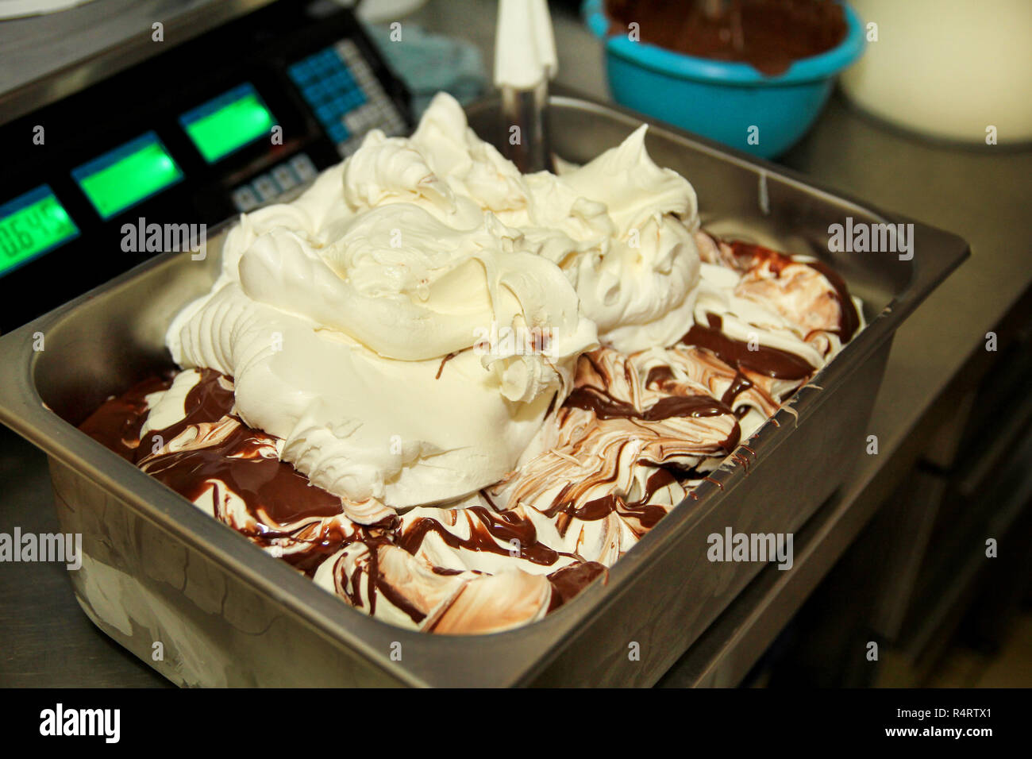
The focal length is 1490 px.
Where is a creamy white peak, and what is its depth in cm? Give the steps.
Pixel: (430, 298)
Edge pixels: (182, 364), (695, 210)
Apparent size = sqrt((695 - 182)^2 + (364 - 210)^2) = 536 px
Actual size ≈ 23.0 cm
Distance = focal length * actual size / apparent size = 1490 * 23.0 / 536 = 63.9 cm
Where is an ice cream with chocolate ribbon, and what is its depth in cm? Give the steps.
Pixel: (448, 374)
Edge pixels: (95, 436), (850, 299)
Apparent size = sqrt((850 - 95)^2 + (436 - 299)^2) = 767 px
Actual size ≈ 33.2 cm
Distance = focal length * actual size / apparent size = 1490 * 33.2 / 767 = 64.5 cm
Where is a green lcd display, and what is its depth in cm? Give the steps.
Pixel: (127, 175)
Edge pixels: (85, 192), (171, 157)
Apparent size = sqrt((171 - 85)^2 + (192 - 157)^2) = 93 px
Actual size ≈ 4.7 cm
Distance = focal length * actual size / apparent size = 1490 * 4.7 / 93 = 75.3 cm
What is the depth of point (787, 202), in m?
0.785
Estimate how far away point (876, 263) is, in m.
0.753
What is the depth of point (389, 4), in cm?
105.5
